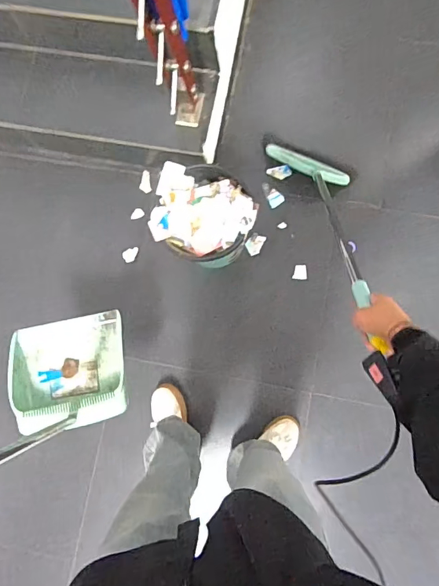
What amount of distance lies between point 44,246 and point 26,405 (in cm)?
66.0

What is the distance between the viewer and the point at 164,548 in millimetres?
527

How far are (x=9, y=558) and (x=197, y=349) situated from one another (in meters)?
0.94

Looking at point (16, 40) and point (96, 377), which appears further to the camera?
point (16, 40)

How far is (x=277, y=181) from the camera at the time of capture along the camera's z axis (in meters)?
1.37

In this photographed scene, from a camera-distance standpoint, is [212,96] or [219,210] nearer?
[219,210]

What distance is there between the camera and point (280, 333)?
132.4cm

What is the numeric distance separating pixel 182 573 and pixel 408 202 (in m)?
1.33

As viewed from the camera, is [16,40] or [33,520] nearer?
[16,40]

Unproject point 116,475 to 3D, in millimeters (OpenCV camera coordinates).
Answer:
(-291, 518, 1237)

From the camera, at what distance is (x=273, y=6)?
1.56 metres

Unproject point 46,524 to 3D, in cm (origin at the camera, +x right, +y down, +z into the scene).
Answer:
(-56.8, 76.0, 144.8)

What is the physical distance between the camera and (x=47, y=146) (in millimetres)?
1485

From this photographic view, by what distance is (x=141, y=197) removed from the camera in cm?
141.0

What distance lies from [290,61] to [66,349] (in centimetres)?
135.7

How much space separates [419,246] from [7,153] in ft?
4.87

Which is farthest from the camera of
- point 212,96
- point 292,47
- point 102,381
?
point 292,47

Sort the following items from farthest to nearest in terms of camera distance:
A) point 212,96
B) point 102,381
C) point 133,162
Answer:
point 133,162, point 212,96, point 102,381

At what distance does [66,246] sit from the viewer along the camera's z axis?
1.47m

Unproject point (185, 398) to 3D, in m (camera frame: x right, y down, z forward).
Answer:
(-0.102, 0.319, 1.306)

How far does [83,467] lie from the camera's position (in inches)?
54.96

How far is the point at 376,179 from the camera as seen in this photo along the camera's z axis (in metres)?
1.45

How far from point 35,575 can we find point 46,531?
0.452ft
